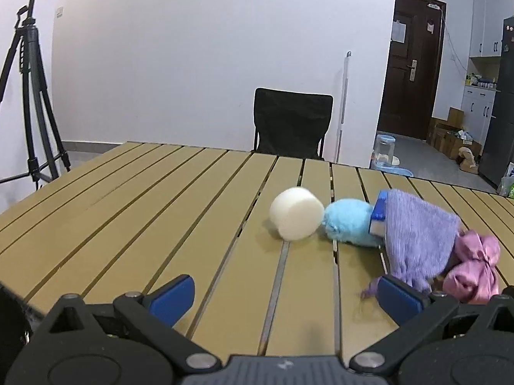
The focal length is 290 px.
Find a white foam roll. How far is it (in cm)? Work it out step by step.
Position in the image: (297, 212)
Edges: (277, 195), (314, 232)
Size in pixels = √((314 − 277)² + (232 − 195)²) = 52 px
Physical size ≈ 6.4 cm
Depth = focal length × physical size / size in pixels = 290 × 6.4 / 52 = 35.7 cm
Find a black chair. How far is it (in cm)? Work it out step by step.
Position in the image: (292, 121)
Edges: (254, 120), (328, 128)
Size in pixels = √((328 − 254)² + (128 − 120)²) = 74 px
Physical size ≈ 34.8 cm
Depth = focal length × physical size / size in pixels = 290 × 34.8 / 74 = 136.4 cm
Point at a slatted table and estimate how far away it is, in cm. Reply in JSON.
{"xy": [134, 196], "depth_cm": 40.6}
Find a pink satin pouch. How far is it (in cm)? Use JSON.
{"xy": [475, 265], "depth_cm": 24.3}
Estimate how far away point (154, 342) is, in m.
0.065
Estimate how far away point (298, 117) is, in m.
1.280
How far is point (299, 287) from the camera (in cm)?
27.4
